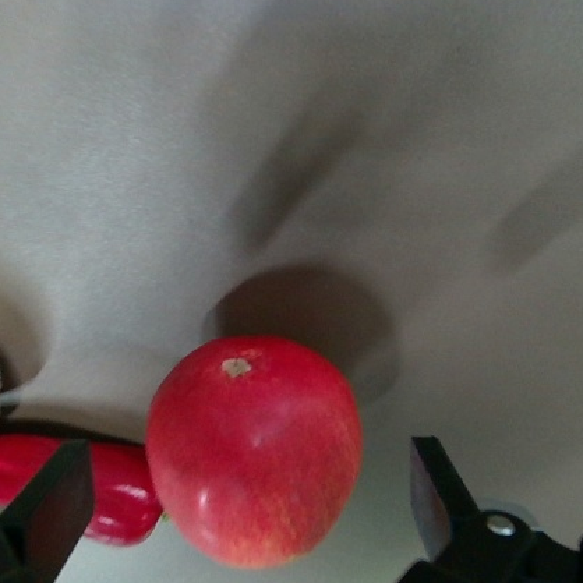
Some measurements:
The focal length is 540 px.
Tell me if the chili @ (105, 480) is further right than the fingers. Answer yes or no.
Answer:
no
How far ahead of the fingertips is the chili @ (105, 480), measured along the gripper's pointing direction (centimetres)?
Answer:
about 6.6 centimetres
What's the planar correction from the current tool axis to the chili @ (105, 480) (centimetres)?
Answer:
left 6.8 centimetres, down 4.8 centimetres
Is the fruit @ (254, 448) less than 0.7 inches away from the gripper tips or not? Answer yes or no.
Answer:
yes
